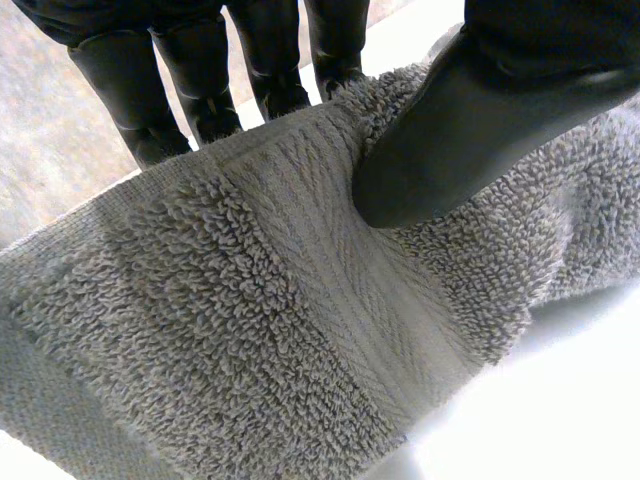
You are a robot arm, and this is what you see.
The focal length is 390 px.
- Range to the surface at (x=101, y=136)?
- It's roughly 61.4 cm from the lens.
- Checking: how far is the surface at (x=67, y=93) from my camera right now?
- 57.1 cm or so.
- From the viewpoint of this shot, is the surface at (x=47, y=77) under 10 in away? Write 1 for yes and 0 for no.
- 0
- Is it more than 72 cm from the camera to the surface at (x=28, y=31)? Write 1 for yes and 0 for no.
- 0
